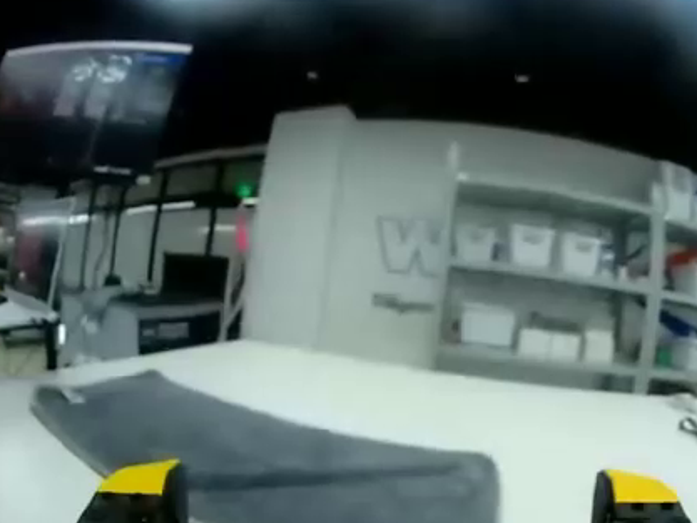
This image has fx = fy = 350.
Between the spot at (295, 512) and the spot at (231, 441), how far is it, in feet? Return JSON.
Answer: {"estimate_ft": 0.6}
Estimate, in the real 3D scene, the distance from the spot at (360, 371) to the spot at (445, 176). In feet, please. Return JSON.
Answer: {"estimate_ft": 7.4}
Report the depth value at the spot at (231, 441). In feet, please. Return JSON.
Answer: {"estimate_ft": 1.5}
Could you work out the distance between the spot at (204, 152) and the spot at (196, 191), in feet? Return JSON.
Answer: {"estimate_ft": 1.6}
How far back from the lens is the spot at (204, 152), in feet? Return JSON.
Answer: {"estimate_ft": 13.3}
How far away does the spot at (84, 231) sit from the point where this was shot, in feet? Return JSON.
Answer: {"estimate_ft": 14.9}
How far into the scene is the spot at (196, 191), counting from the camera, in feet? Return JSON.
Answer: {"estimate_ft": 13.4}
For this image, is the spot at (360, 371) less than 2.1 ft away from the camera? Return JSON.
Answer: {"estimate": false}
